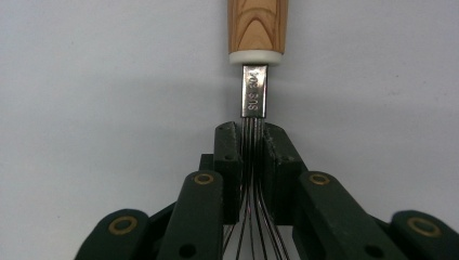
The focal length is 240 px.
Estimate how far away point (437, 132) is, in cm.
10.1
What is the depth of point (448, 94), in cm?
9.8
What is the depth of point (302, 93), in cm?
10.2
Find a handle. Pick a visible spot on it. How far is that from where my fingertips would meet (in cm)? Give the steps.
Where the fingertips would meet: at (247, 143), depth: about 11.2 cm
Handle: at (257, 16), depth: about 7.4 cm
Ahead = object depth - fingertip depth = 7.4 - 11.2 = -3.8 cm
Right of the fingertips: about 0.0 cm
Down from the fingertips: about -4.2 cm
Total distance = sqrt(ahead^2 + right^2 + down^2) = sqrt((-3.8)^2 + 0.0^2 + (-4.2)^2) = 5.7 cm
